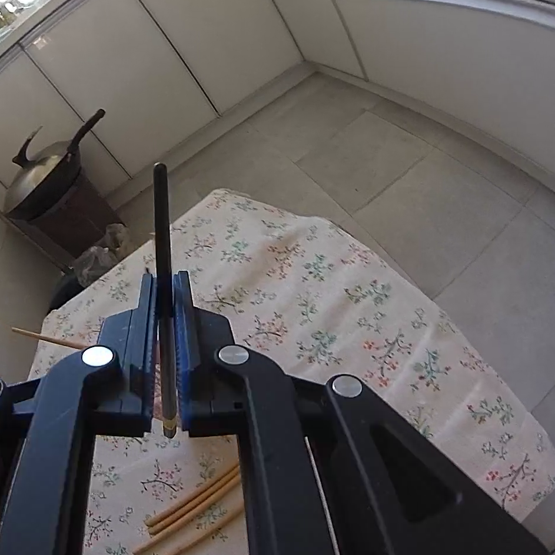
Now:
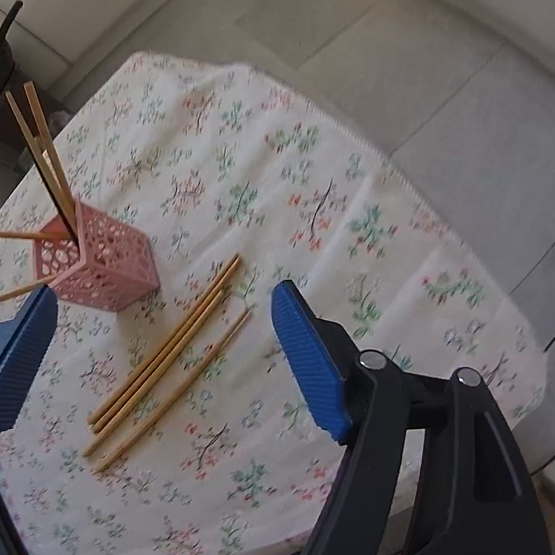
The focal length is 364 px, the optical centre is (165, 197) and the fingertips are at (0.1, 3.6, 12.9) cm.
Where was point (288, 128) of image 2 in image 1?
[366, 283]
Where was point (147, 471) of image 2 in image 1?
out of view
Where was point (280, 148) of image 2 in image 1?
[358, 299]
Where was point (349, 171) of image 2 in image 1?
[414, 322]
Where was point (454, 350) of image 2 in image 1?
[489, 456]
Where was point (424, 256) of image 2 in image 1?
[469, 388]
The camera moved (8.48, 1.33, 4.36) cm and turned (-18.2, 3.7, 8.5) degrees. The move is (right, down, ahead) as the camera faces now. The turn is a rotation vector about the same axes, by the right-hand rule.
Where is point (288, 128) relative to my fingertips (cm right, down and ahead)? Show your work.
Same point in image 1: (366, 283)
Lens distortion: too large to triangulate
Depth ≈ 33.2 cm
Right of the camera ≈ 11.8 cm
Down from the camera ≈ -6.6 cm
From the fingertips = (right, down, depth) - fingertips = (11.8, -6.6, 33.2) - (0.1, 3.6, 12.9) = (11.7, -10.2, 20.3) cm
Between the fingers? no
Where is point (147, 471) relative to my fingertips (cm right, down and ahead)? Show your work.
Same point in image 1: out of view, so can't triangulate
Depth ≈ 26.8 cm
Right of the camera ≈ -1.7 cm
Down from the camera ≈ 25.6 cm
From the fingertips = (right, down, depth) - fingertips = (-1.7, 25.6, 26.8) - (0.1, 3.6, 12.9) = (-1.8, 22.0, 13.9) cm
Between the fingers? no
